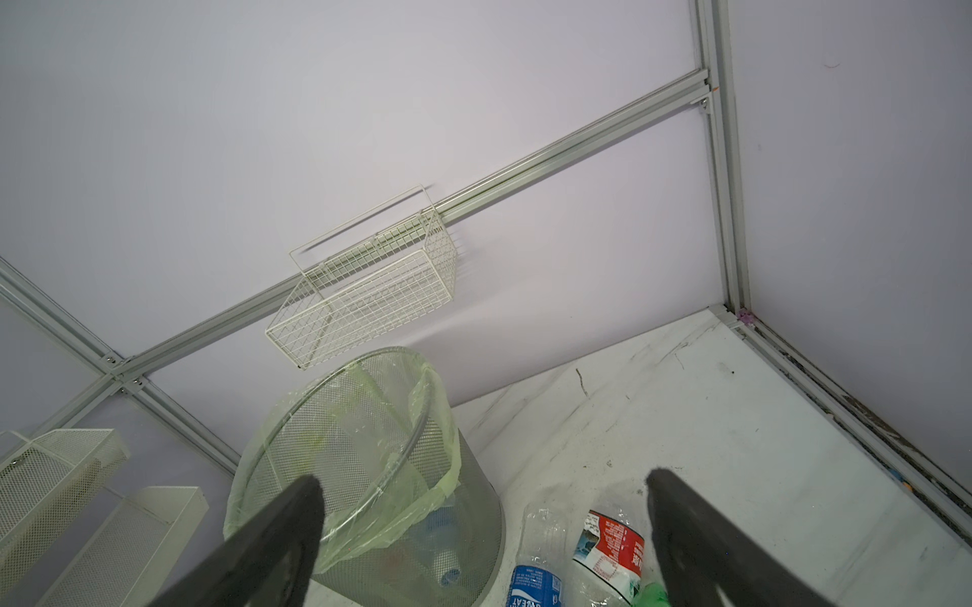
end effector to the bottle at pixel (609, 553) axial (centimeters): 17.4
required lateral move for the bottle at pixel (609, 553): right
